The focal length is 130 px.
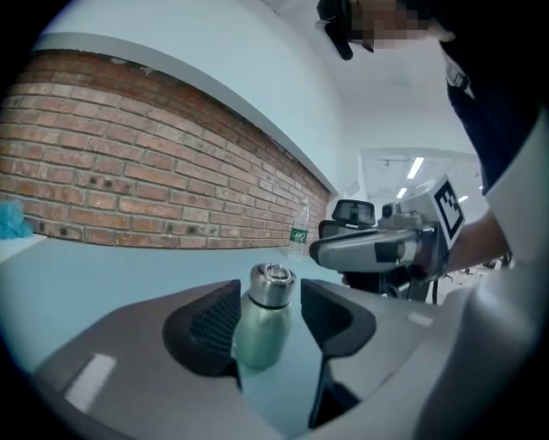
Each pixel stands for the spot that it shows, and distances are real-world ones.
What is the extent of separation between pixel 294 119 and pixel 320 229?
800 mm

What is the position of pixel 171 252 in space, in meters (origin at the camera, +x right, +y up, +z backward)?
(-0.362, -0.116, -0.400)

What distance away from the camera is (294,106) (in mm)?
639

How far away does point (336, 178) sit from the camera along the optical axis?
1.31 metres

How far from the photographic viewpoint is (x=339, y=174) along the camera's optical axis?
1.36 meters

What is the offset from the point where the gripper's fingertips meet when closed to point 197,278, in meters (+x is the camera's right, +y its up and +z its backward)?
(-0.203, -0.099, -0.192)

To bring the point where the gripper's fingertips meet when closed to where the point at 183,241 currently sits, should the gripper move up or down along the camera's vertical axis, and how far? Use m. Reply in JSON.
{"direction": "down", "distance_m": 0.031}

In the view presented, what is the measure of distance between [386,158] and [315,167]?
289.0cm

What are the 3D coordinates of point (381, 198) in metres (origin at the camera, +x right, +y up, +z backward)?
(4.868, 0.995, -4.752)

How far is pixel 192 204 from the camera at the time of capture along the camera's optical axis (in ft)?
1.52

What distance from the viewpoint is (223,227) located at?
578mm

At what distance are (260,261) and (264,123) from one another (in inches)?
25.45

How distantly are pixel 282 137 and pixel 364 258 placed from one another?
0.74 metres

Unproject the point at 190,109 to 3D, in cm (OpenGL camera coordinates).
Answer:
(-32.4, 44.0, -37.2)

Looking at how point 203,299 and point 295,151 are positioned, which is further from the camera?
point 295,151

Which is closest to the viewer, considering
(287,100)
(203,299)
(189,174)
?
(203,299)

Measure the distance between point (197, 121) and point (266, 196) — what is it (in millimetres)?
507

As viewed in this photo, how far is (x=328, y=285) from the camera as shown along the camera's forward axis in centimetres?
7.2

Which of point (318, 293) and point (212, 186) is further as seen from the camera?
point (212, 186)

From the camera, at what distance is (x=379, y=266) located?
0.08 metres

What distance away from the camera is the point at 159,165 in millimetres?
349

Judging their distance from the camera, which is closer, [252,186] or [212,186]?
[212,186]

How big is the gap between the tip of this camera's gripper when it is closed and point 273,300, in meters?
0.02

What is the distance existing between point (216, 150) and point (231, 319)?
1.957 ft

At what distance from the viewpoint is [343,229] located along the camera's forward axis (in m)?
0.86

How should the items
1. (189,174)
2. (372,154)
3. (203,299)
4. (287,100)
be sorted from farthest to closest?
(372,154)
(287,100)
(189,174)
(203,299)

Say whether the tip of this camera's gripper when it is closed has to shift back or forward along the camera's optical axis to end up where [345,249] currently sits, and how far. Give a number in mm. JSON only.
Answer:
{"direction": "back", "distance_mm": 19}
